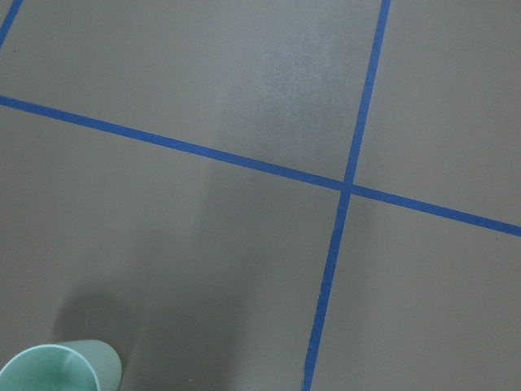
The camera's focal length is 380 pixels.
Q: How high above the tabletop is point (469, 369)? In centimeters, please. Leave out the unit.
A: 0.0
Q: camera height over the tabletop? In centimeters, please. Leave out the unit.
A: 37.4
